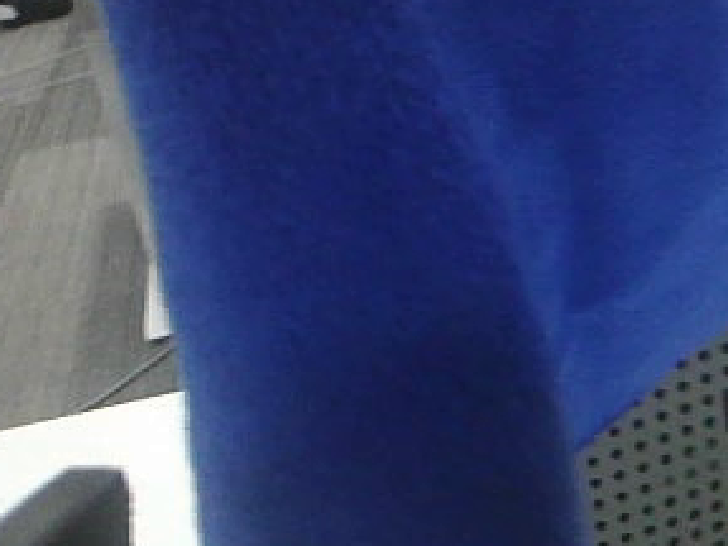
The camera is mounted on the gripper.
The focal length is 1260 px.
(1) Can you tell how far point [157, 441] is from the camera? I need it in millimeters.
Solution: 744
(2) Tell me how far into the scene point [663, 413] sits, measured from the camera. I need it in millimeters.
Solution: 485
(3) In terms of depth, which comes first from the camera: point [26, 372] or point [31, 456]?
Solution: point [31, 456]
